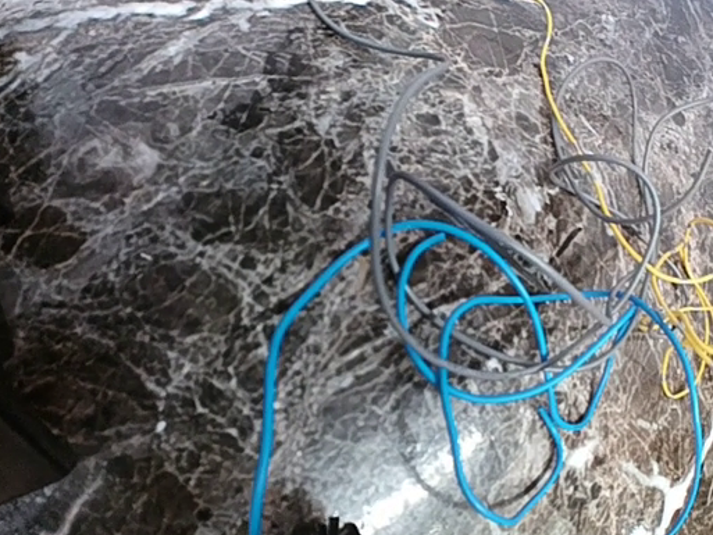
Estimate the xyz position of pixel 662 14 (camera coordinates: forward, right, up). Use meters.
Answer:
(0.223, 0.188, 0.154)

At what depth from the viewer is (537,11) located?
0.548 feet

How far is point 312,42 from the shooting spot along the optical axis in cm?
12.4

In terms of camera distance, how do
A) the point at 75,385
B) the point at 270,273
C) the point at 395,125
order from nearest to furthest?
the point at 75,385 → the point at 270,273 → the point at 395,125

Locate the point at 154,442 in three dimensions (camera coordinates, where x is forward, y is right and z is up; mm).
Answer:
(90, -42, -37)

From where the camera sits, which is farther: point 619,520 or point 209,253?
point 619,520

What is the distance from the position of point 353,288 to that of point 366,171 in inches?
1.21

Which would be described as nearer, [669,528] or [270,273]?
[270,273]

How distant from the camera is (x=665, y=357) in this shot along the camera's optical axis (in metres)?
0.15

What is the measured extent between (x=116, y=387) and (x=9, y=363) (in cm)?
2.5

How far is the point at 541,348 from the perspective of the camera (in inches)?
4.92

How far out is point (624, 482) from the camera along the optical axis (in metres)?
0.14

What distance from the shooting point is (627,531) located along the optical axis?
132 mm

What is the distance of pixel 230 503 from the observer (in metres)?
0.09

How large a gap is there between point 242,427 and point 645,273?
0.490 ft

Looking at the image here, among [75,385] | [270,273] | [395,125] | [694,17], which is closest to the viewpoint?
[75,385]

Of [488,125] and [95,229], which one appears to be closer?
[95,229]

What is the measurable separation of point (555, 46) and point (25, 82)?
181mm

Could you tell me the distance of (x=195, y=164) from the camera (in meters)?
0.10

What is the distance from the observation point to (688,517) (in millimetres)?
147

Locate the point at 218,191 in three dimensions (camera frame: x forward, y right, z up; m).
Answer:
(0.106, -0.031, 0.018)

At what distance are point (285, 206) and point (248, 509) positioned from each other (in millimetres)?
70

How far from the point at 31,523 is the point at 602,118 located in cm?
22.1
